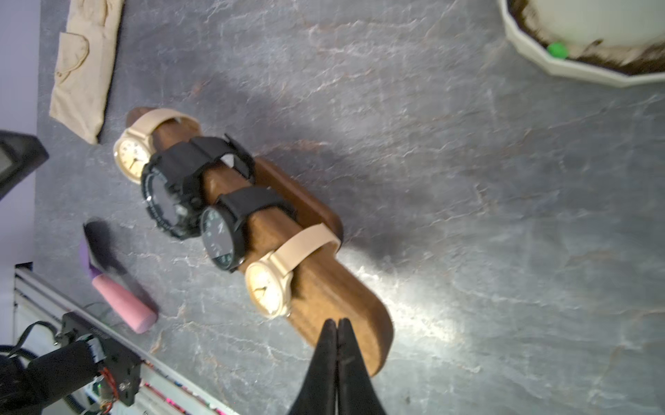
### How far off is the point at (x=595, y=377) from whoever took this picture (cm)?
15.5 cm

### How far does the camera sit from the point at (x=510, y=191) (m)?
0.169 m

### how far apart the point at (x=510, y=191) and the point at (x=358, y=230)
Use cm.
11.8 cm

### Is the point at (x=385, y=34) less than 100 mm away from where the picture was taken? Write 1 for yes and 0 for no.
0

